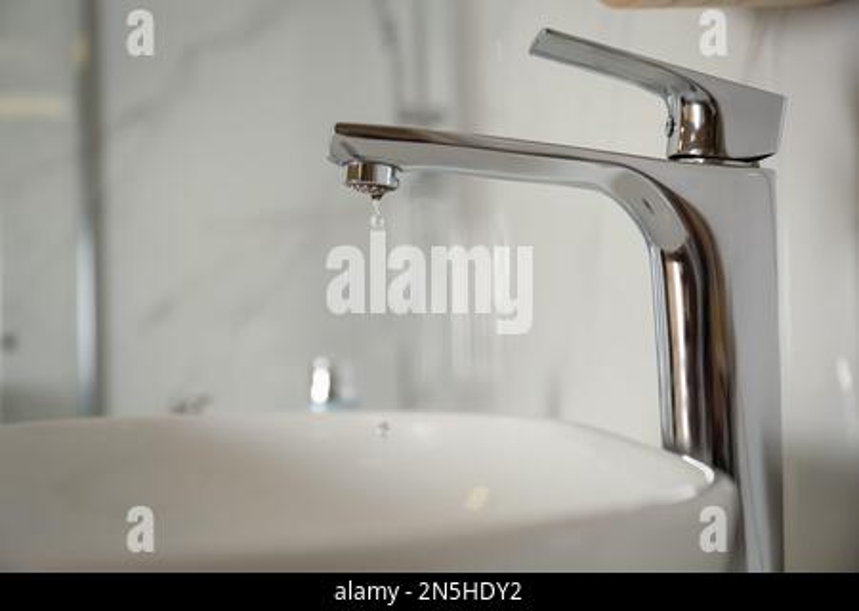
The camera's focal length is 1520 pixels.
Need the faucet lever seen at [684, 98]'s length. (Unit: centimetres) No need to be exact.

12 cm.

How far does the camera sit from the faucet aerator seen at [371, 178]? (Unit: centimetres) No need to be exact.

64 cm.

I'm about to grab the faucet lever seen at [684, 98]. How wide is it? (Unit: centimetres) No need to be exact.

4 cm.

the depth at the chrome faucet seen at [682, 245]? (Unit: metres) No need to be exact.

0.68 m.

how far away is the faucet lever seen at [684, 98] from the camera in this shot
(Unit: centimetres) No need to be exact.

68 cm.

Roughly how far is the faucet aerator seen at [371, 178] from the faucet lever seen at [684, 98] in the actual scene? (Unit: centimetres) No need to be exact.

15 cm.

